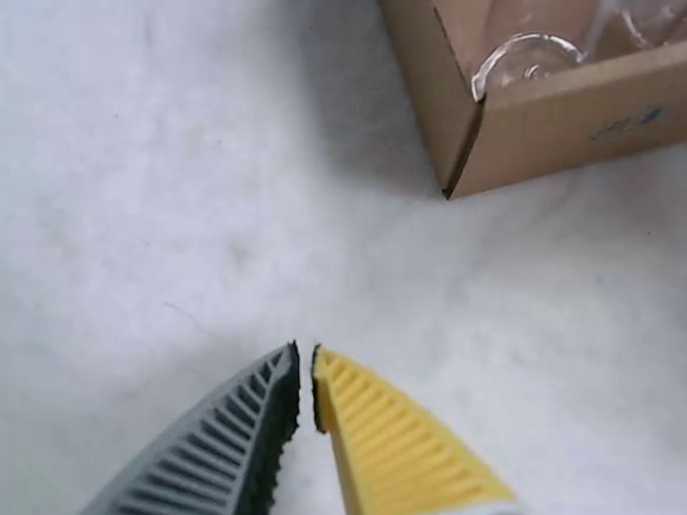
| pixel of the cardboard box | x=575, y=130 |
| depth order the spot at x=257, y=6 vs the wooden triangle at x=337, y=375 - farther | No wooden triangle in this image |
